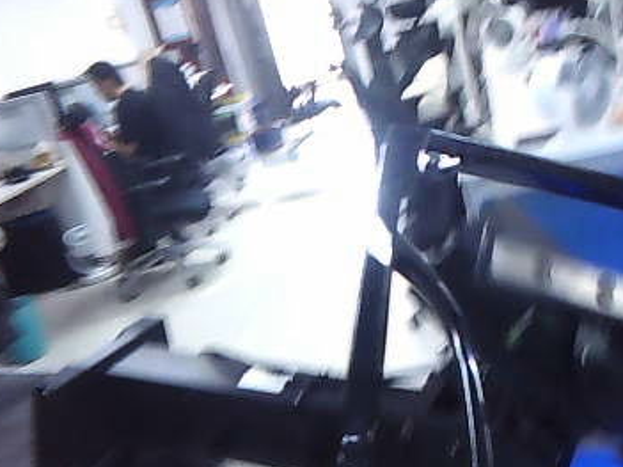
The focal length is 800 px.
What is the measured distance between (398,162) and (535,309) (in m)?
0.125

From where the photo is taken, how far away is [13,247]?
458.3 centimetres

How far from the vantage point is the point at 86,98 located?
188.97 inches

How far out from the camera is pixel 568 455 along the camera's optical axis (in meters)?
0.318

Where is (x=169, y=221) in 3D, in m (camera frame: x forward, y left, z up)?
(4.730, 0.798, 0.067)

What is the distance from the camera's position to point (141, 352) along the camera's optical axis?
518 mm

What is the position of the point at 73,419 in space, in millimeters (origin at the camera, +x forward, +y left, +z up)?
(474, 134, -106)

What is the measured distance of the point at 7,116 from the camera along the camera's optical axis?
15.180 feet

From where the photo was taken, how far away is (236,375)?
468 mm

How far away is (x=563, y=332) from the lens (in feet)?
0.853

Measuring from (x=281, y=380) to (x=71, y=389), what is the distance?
12.1cm

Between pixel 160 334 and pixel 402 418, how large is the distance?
0.754ft

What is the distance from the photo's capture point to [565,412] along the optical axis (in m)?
0.291

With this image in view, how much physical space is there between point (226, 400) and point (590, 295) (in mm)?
251

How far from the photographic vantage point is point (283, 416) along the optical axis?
0.428 m

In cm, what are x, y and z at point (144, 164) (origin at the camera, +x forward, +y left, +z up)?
(467.8, 91.9, 38.2)
